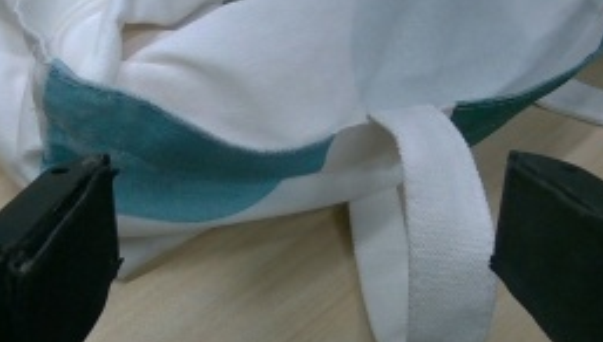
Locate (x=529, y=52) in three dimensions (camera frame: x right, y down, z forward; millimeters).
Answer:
(112, -59, 255)

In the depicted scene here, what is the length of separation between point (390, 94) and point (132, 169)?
0.107 m

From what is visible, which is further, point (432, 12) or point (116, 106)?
point (432, 12)

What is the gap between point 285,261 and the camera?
7.99 inches

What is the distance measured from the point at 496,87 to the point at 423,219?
0.126 metres

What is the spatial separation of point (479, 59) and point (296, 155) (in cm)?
11.8

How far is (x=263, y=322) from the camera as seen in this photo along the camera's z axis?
0.624 feet

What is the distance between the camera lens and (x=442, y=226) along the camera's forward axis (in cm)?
14.0

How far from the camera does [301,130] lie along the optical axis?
19.6cm

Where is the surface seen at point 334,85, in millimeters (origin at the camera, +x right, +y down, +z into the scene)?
(12, -33, 197)

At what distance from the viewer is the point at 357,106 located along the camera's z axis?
203 mm

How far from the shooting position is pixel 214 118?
0.191 m

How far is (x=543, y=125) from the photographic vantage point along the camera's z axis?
25.0 cm

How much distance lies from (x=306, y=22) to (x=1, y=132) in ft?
0.401

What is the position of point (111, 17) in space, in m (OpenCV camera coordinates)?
(-0.072, -0.058, 0.186)

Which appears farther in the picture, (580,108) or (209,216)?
(580,108)

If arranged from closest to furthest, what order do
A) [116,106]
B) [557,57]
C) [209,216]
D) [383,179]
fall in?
[116,106] → [209,216] → [383,179] → [557,57]

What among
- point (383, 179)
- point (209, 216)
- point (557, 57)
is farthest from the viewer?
point (557, 57)

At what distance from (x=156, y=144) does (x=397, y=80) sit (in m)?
0.104

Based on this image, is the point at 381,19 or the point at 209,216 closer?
the point at 209,216

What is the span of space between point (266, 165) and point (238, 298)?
0.200ft

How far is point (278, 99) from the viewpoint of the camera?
7.55 inches

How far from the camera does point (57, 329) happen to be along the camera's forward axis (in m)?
0.073
